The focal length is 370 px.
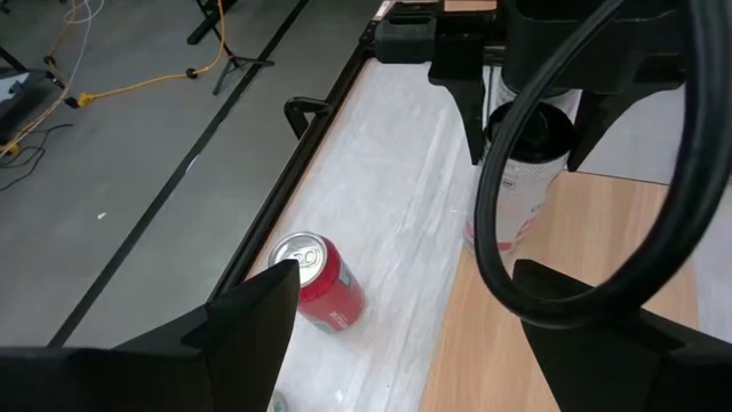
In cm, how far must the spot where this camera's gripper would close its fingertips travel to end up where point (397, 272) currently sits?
31.8

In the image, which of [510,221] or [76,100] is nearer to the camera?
[510,221]

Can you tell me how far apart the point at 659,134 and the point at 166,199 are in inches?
76.77

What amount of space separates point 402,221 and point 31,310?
1989 mm

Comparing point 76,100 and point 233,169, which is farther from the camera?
point 76,100

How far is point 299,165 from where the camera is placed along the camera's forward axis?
531mm

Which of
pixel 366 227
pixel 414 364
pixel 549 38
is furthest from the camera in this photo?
pixel 366 227

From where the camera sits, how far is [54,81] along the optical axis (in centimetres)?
276.2

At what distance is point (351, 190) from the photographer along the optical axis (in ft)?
1.64

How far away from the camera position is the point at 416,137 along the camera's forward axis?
527mm

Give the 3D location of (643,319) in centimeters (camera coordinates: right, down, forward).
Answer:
(5.1, 2.0, 6.8)

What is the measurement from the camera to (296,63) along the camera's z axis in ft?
7.28

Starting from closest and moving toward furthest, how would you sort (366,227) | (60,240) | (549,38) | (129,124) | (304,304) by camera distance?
(549,38)
(304,304)
(366,227)
(60,240)
(129,124)

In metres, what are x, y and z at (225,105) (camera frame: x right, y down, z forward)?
(-0.836, -0.607, 2.144)

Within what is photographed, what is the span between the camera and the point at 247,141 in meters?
1.94

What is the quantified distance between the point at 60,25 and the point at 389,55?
4483 millimetres

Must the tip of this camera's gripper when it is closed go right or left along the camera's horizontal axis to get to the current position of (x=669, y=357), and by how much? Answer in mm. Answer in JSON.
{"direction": "right", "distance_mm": 36}

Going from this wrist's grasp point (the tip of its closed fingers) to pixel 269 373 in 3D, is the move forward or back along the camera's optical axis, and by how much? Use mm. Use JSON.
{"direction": "back", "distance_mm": 25}

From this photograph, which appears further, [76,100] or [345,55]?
[76,100]

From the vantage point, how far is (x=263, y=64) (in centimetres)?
228.3

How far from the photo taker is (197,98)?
2.25 m

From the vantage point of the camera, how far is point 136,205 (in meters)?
1.86

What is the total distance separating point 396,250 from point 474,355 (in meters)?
0.16

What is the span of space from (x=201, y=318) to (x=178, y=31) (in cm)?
333.5

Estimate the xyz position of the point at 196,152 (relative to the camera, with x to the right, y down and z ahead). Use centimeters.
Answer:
(-93.2, -30.9, 198.1)

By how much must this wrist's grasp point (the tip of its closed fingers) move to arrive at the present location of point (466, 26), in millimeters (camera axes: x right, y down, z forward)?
(43, -120, 93)

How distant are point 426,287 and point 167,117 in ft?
7.58
